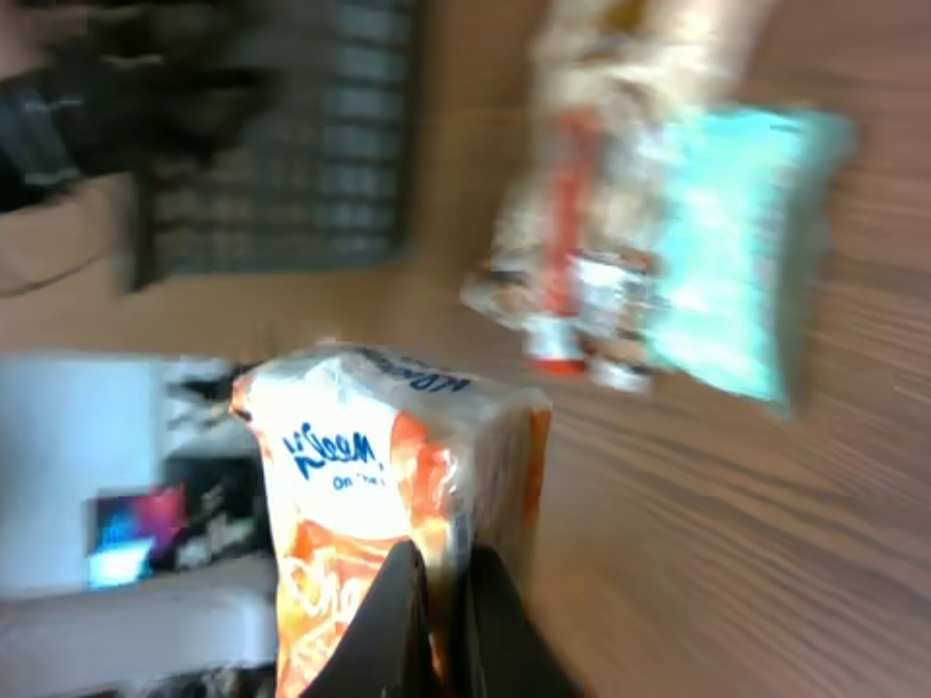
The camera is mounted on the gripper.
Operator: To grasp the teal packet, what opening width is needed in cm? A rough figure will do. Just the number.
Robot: 7
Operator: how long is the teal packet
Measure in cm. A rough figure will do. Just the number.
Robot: 12
